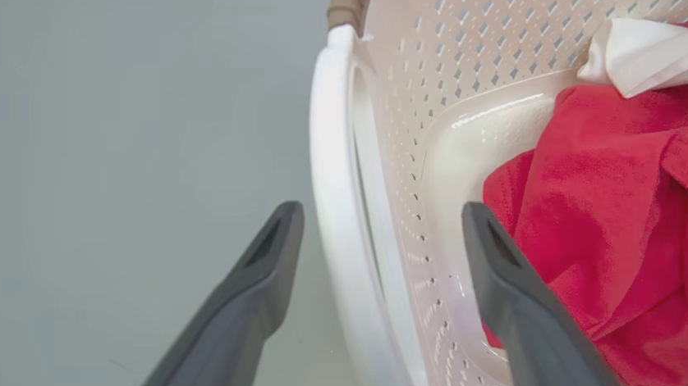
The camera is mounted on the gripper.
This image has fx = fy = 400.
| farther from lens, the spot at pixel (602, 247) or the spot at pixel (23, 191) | The spot at pixel (23, 191) |
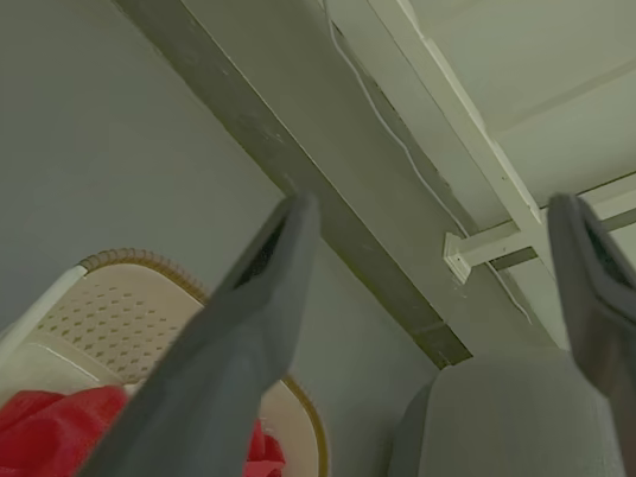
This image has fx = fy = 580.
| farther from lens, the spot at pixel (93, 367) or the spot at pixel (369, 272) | The spot at pixel (369, 272) |
